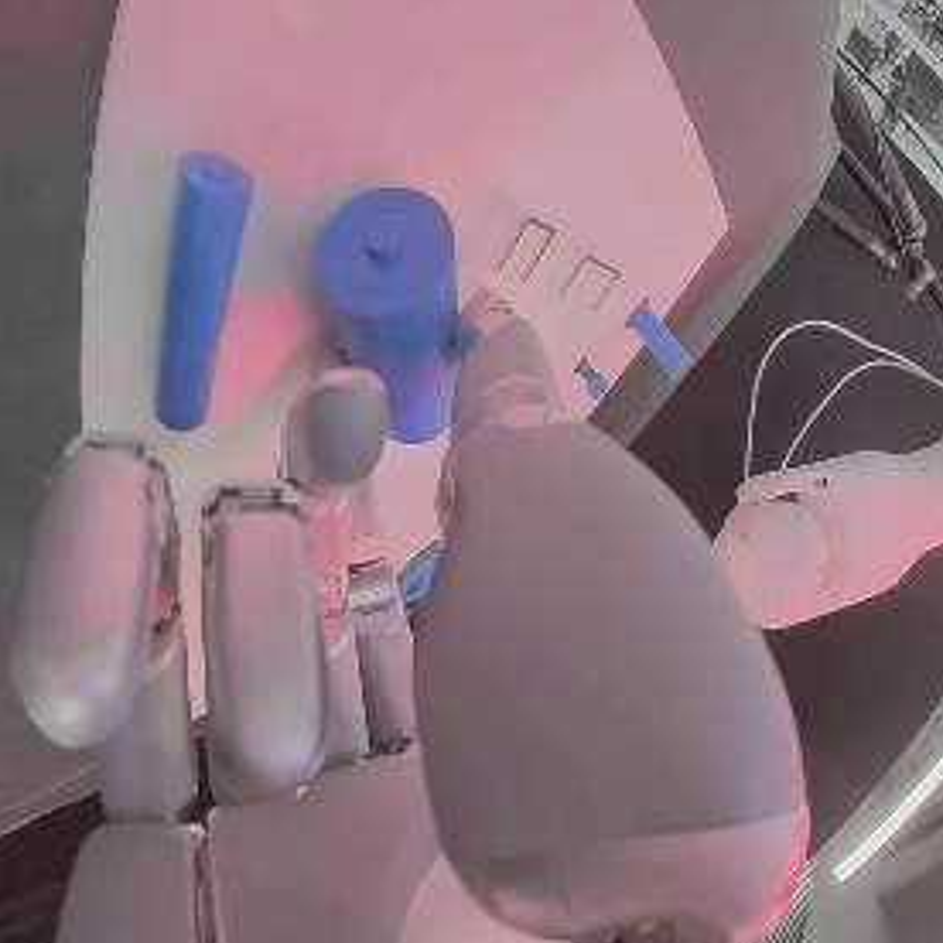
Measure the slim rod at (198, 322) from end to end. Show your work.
Physical span ≈ 4.9 cm
Opposite edges: (185, 430), (218, 158)
Apparent span = √((218 − 185)² + (430 − 158)²) = 274 px
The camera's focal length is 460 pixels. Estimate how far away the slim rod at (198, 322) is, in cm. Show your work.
Distance = focal length × physical span ÷ apparent span = 460 × 4.9 ÷ 274 = 8.2 cm
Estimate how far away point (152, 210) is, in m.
0.073
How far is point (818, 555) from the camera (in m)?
0.338
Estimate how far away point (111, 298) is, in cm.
7.9
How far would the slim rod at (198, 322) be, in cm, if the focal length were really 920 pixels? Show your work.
Distance = focal length × physical span ÷ apparent span = 920 × 4.9 ÷ 274 = 16.5 cm
